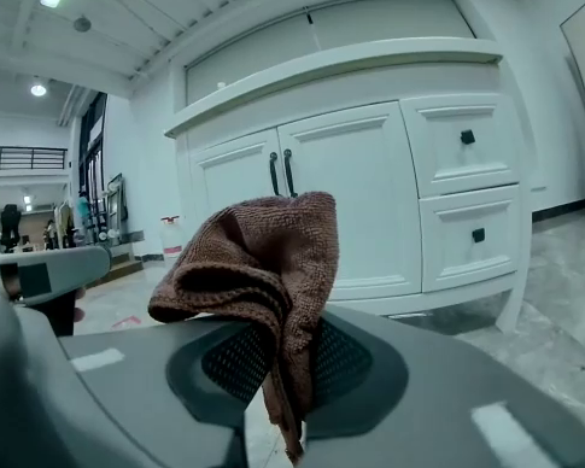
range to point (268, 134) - 40.7 centimetres
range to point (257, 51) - 140.4 centimetres
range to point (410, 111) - 30.1 centimetres
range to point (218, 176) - 47.3 centimetres
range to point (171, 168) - 184.0 centimetres
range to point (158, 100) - 175.3 centimetres
